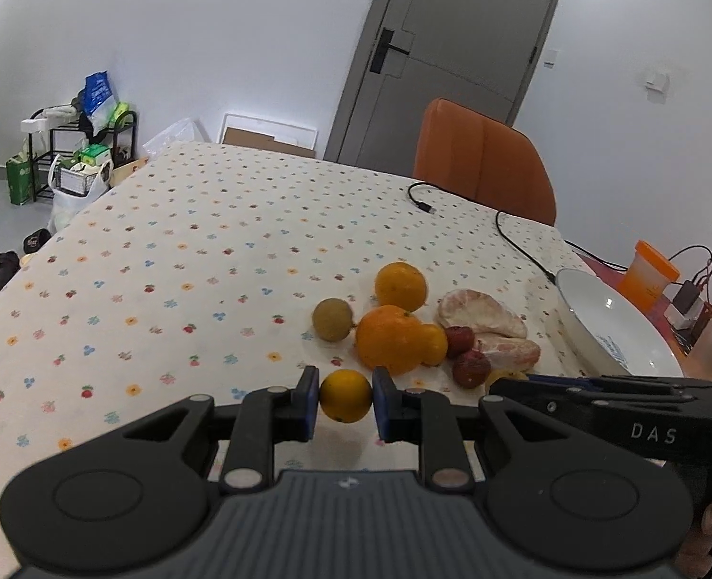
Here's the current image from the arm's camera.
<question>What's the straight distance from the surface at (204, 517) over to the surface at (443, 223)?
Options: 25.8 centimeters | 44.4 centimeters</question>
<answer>44.4 centimeters</answer>
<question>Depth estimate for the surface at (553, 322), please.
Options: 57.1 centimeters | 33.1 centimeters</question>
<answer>33.1 centimeters</answer>
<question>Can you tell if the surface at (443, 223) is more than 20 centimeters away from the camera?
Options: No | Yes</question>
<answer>Yes</answer>
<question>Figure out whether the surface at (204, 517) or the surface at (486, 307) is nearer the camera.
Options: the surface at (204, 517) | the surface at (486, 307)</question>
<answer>the surface at (204, 517)</answer>
